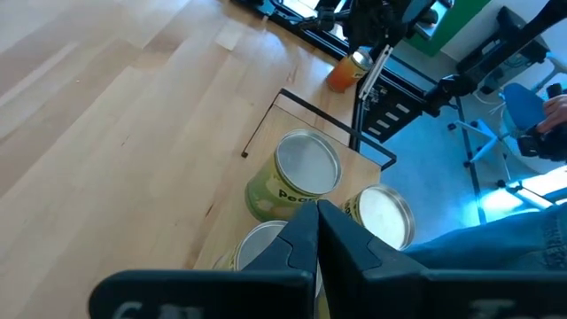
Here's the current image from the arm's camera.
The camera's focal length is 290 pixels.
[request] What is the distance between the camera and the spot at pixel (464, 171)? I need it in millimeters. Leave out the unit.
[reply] 2271
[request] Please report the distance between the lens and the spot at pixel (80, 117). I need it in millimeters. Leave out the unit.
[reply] 438
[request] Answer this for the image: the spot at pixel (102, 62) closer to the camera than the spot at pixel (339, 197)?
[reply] Nope.
